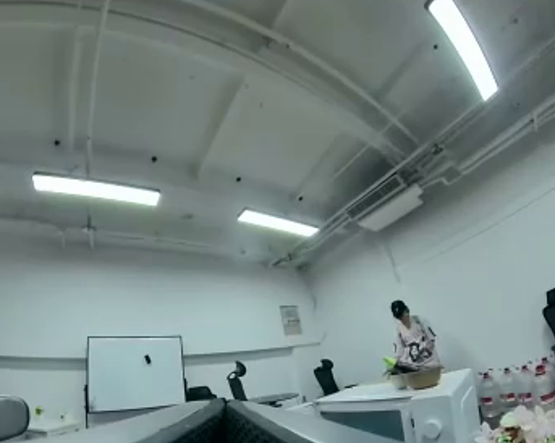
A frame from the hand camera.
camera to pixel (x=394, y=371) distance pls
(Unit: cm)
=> Approx. 61 cm.
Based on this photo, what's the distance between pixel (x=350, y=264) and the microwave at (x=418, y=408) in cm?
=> Approx. 415 cm.
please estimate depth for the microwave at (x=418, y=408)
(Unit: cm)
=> Approx. 45 cm.
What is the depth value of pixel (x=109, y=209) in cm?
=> Approx. 291 cm.
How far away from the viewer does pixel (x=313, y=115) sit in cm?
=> Approx. 286 cm.
